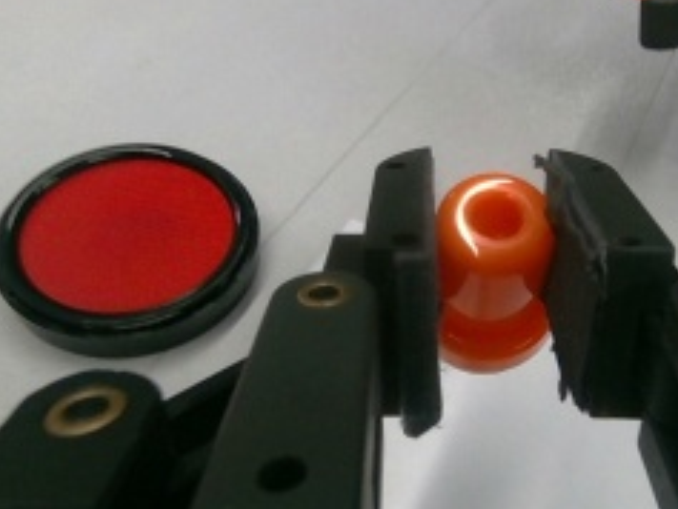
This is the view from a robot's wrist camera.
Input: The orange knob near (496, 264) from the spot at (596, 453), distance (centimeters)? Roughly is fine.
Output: Looks like 11 centimeters.
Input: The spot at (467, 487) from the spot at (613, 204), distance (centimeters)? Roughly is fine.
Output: Looks like 11 centimeters.
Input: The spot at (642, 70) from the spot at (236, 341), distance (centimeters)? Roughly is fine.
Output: Looks like 23 centimeters.
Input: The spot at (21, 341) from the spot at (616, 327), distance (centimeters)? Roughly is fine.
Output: Looks like 16 centimeters.
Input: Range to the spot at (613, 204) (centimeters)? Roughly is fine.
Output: The depth is 7 centimeters.
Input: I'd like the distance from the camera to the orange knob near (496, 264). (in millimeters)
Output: I'd say 79 millimeters.
